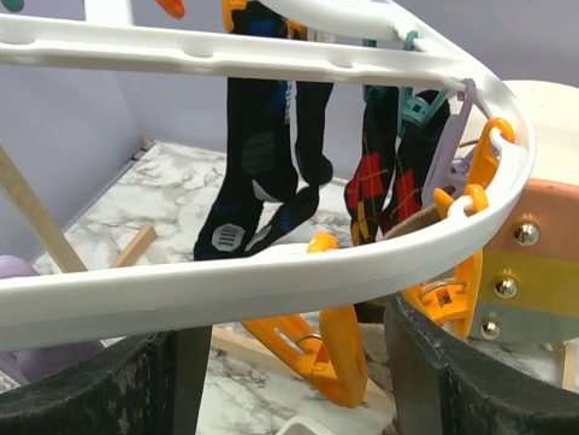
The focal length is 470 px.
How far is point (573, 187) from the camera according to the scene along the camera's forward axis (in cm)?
36.6

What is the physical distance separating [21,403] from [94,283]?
0.070 ft

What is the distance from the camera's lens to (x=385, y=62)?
0.215m

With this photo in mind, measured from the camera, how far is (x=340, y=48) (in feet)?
0.685

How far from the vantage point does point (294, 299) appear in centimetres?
9.8

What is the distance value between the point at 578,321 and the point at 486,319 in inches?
3.50

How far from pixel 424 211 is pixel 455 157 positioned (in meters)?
0.037

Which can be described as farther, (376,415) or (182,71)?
(376,415)

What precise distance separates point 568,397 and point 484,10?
51.6 centimetres

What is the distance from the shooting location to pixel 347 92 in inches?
26.58

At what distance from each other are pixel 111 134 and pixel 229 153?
0.449 m

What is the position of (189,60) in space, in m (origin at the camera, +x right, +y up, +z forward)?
(-0.038, 0.059, 0.184)

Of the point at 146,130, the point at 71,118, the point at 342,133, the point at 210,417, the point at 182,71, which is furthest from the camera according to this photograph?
the point at 146,130

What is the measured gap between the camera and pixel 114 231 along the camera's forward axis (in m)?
0.764

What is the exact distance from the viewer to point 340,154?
0.759 m

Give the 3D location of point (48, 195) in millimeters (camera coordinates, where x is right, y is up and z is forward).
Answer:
(-399, 35, 802)

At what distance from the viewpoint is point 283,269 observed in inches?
3.65

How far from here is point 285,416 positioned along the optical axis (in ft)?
1.699

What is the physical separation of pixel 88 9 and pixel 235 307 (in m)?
0.149

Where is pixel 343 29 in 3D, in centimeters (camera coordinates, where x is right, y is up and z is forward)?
(3.1, 10.7, 27.5)

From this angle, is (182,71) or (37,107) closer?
(182,71)

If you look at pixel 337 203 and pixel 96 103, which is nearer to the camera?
pixel 337 203

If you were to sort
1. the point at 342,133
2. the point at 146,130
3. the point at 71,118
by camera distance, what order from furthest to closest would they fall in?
the point at 146,130 → the point at 71,118 → the point at 342,133
